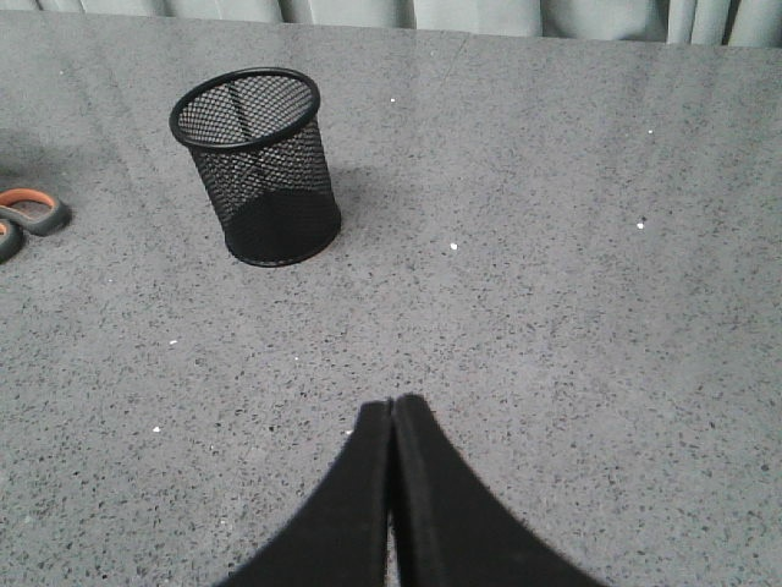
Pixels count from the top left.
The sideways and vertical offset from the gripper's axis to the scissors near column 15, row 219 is 11 in left and 2 in down.
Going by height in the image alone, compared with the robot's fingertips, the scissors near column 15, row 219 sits higher.
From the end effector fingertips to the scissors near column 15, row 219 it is 17 in.
